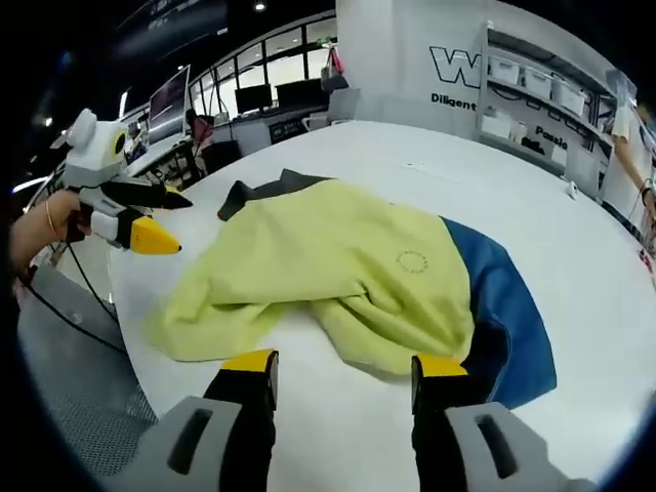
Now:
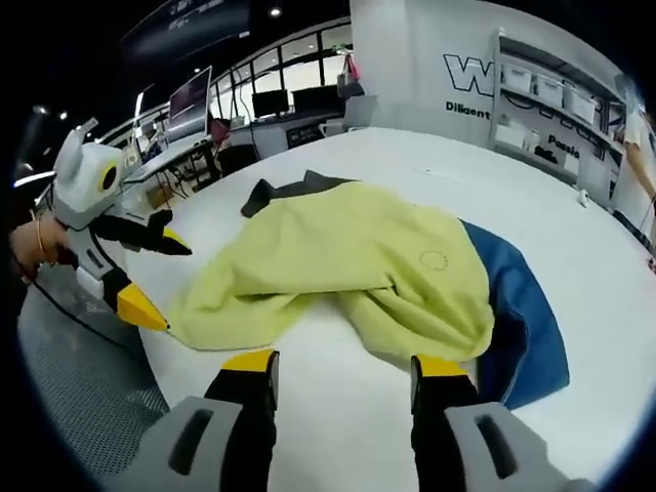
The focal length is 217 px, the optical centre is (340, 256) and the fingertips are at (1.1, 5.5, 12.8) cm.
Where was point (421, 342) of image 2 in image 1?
[397, 351]
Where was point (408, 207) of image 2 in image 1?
[383, 206]
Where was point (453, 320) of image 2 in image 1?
[430, 327]
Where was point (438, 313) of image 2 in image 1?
[414, 320]
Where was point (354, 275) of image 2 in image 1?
[327, 281]
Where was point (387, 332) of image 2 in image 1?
[362, 341]
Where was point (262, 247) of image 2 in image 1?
[238, 253]
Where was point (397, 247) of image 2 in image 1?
[371, 250]
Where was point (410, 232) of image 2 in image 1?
[386, 232]
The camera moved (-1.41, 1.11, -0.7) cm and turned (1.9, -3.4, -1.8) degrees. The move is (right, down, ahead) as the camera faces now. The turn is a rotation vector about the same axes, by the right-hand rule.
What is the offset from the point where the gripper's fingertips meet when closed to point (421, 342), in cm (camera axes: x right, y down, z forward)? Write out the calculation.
Match in image 1: (397, 351)
Lens distortion: significant, but it mostly cancels in the depth
Without the rotation = (397, 351) rotated by (-1.9, 3.4, 1.8) degrees = (409, 363)
Parallax in y = 363 - 342 = 21 px
Pixels from centre = 363 - 256 = 107 px
Depth = (focal length * move down - pixels from centre * move ahead) / parallax = (217 * 1.11 - 107 * (-0.7)) / 21 = (240.87 - (-74.9)) / 21 = 315.77 / 21 = 15.0 cm
Right of the camera ≈ 6.3 cm
Down from the camera ≈ 6.7 cm
Offset = (right, down, depth) - fingertips = (6.3, 6.7, 15.0) - (1.1, 5.5, 12.8) = (5.2, 1.2, 2.2) cm
Between the fingers? no
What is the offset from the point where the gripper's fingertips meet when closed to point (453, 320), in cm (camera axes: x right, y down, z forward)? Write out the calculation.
Match in image 1: (430, 327)
Lens distortion: significant, but it mostly cancels in the depth
Without the rotation = (430, 327) rotated by (-1.9, 3.4, 1.8) degrees = (444, 340)
Parallax in y = 340 - 320 = 20 px
Pixels from centre = 340 - 256 = 84 px
Depth = (focal length * move down - pixels from centre * move ahead) / parallax = (217 * 1.11 - 84 * (-0.7)) / 20 = (240.87 - (-58.8)) / 20 = 299.67 / 20 = 15.0 cm
Right of the camera ≈ 9.0 cm
Down from the camera ≈ 5.1 cm
Offset = (right, down, depth) - fingertips = (9.0, 5.1, 15.0) - (1.1, 5.5, 12.8) = (7.9, -0.4, 2.2) cm
Between the fingers? no
